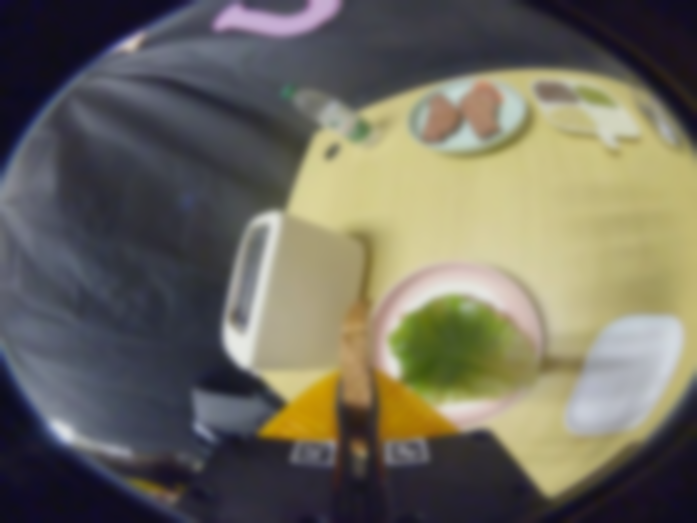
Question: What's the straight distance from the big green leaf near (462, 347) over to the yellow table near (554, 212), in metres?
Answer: Approximately 0.199 m

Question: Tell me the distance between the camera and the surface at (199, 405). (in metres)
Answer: Approximately 0.683 m

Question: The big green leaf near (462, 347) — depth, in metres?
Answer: Approximately 0.225 m

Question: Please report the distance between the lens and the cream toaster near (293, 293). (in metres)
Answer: Approximately 0.291 m

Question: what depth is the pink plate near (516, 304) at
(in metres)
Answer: Approximately 0.202 m

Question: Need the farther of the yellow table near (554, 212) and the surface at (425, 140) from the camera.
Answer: The surface at (425, 140)

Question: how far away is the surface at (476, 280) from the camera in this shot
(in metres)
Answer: Approximately 0.242 m

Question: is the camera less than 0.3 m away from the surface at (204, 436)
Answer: Nope

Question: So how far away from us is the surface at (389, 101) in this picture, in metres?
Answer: Approximately 0.494 m

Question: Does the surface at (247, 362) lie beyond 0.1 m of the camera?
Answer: Yep

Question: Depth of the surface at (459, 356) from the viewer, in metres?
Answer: Approximately 0.223 m

